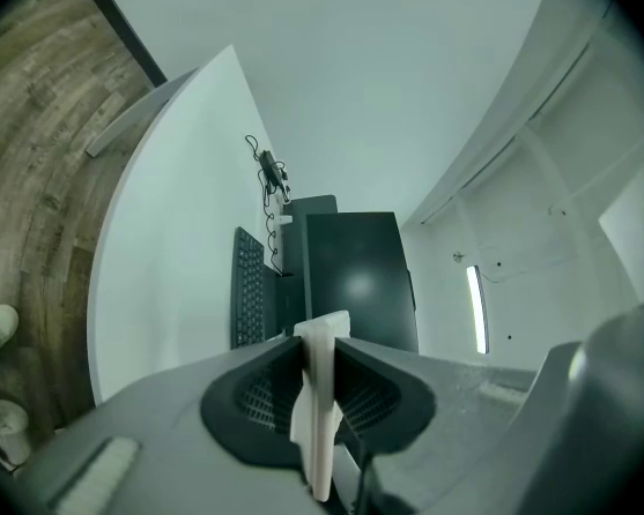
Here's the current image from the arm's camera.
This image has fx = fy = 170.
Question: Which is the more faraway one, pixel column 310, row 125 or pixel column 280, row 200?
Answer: Pixel column 310, row 125

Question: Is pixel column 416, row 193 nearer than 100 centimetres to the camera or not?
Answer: No

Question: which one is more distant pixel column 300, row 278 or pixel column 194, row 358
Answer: Pixel column 300, row 278

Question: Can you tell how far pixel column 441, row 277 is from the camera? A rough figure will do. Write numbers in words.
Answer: Two hundred ninety centimetres

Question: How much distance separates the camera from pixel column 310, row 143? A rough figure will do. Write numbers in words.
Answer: One hundred seventeen centimetres

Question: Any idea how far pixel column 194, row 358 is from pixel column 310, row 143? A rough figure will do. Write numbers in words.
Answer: One hundred forty-two centimetres

